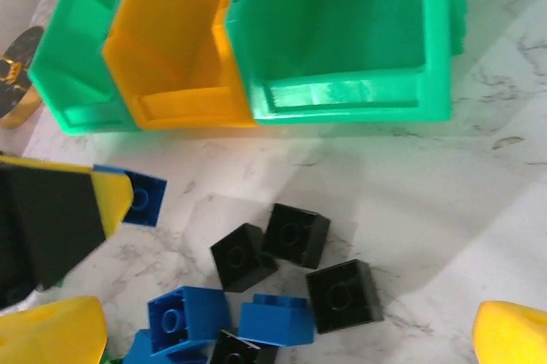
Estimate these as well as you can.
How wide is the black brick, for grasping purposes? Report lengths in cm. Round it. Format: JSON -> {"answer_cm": 3}
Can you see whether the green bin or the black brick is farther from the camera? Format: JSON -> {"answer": "green bin"}
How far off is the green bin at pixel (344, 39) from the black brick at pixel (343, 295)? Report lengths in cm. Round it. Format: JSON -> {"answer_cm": 18}
